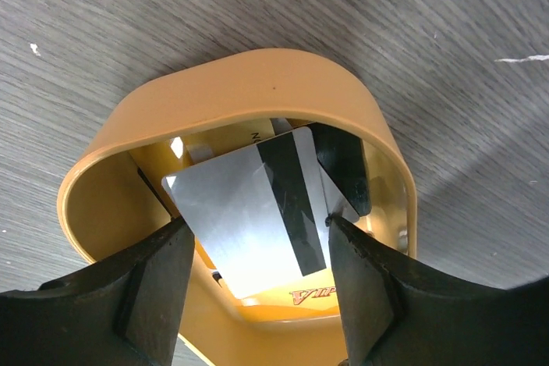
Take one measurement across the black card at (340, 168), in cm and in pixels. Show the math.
Physical size: about 1.4 cm
Opposite edges: (327, 172), (364, 161)
Size in pixels = sqrt((364 - 327)^2 + (172 - 161)^2) = 39 px
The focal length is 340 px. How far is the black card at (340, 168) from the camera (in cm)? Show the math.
Distance from the camera = focal length * physical size / size in pixels = 340 * 1.4 / 39 = 12.2 cm
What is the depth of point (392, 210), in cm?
11.4
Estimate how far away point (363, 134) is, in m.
0.081
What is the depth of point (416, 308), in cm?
6.3
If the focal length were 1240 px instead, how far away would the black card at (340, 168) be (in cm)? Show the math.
Distance from the camera = focal length * physical size / size in pixels = 1240 * 1.4 / 39 = 44.5 cm
